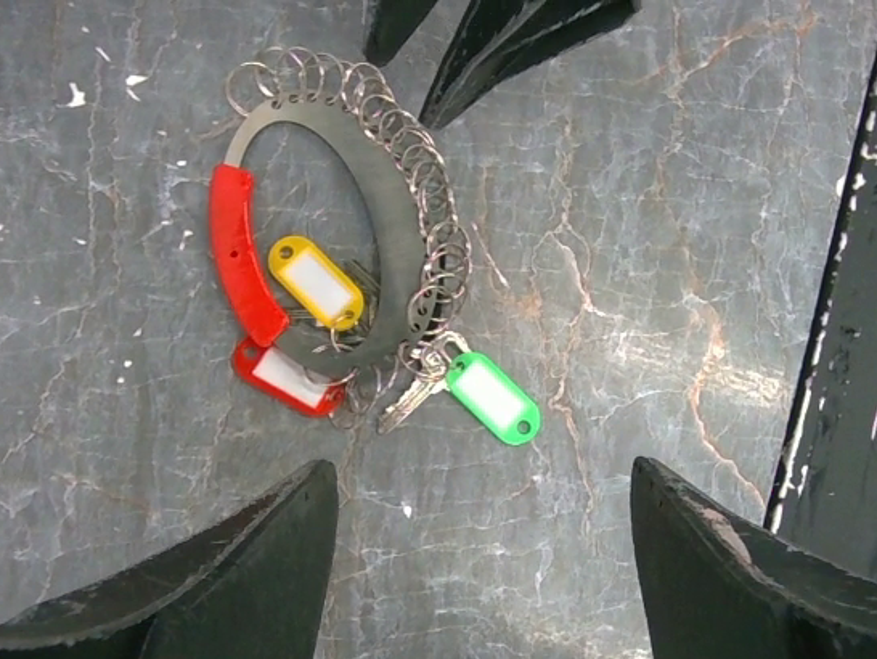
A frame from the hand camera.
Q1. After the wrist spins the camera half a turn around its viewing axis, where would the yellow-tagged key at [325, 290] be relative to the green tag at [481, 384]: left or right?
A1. right

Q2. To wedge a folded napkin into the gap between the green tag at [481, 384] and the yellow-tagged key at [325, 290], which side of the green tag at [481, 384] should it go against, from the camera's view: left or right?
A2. left

